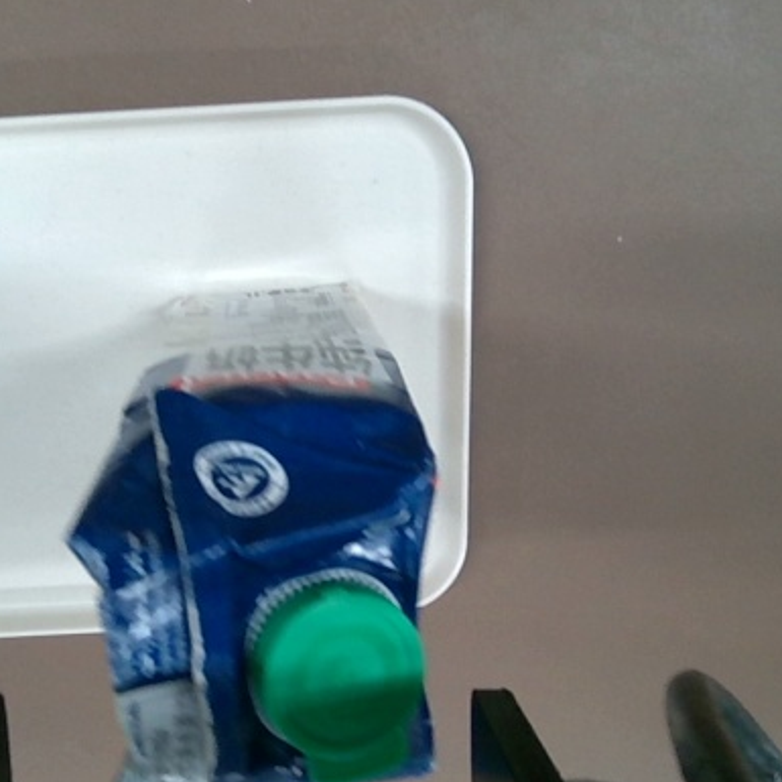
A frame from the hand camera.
Q: Quick check: width of the green cap at pixel (338, 667)? Measure in millimeters.
A: ~30 millimeters
